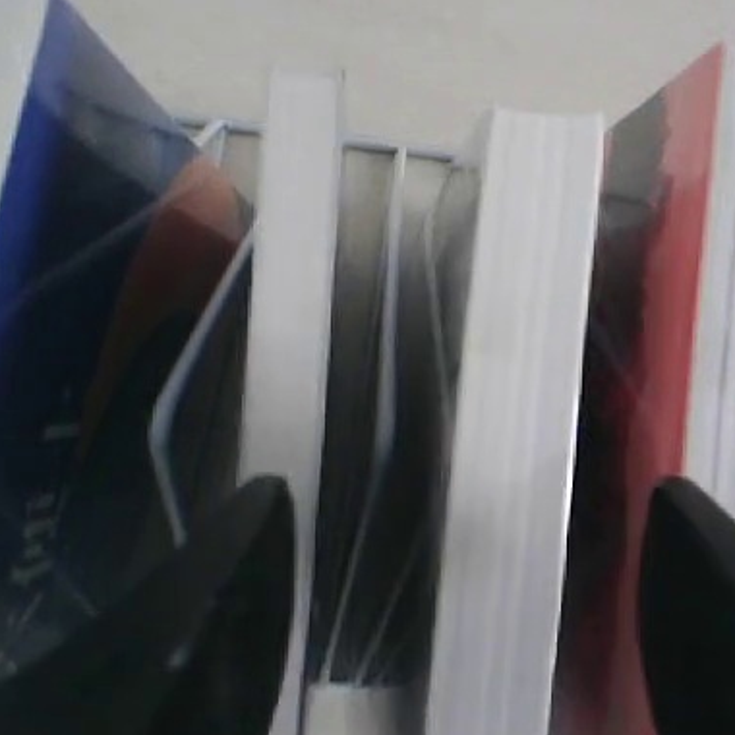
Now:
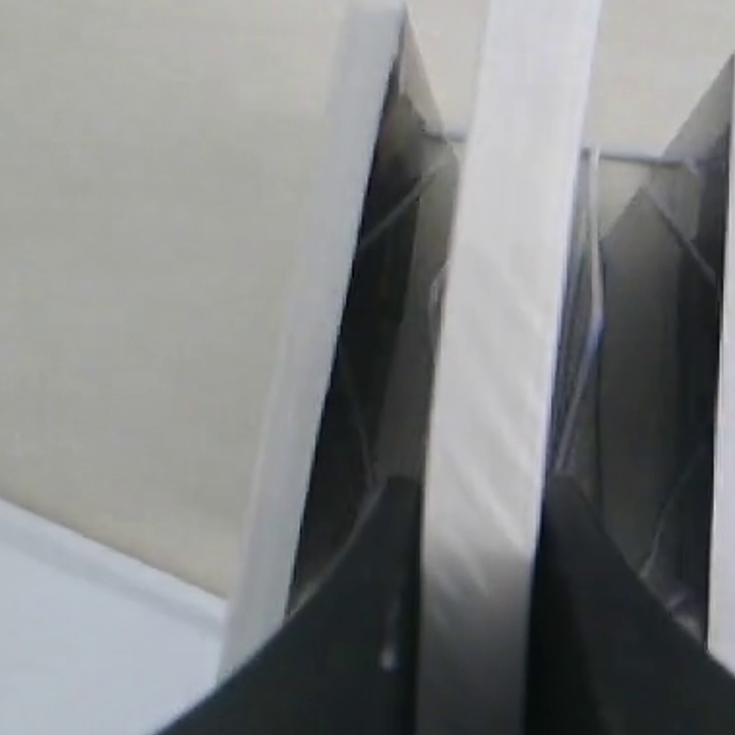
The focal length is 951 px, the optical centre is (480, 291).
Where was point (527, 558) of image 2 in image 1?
moved
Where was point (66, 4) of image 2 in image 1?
out of view
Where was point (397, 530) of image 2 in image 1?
on the gripper
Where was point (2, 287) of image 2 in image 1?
out of view
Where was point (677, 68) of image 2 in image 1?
[403, 35]
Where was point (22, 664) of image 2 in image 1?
out of view
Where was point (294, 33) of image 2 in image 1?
out of view
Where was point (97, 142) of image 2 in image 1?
out of view
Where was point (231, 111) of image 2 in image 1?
out of view
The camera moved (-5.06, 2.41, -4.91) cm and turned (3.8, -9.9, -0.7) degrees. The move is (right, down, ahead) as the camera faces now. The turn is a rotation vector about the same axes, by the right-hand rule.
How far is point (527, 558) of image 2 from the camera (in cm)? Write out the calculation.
In image 1: it moved, so can't triangulate
Depth ≈ 9.6 cm
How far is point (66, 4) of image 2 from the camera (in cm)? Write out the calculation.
In image 1: out of view, so can't triangulate
Depth ≈ 43.6 cm
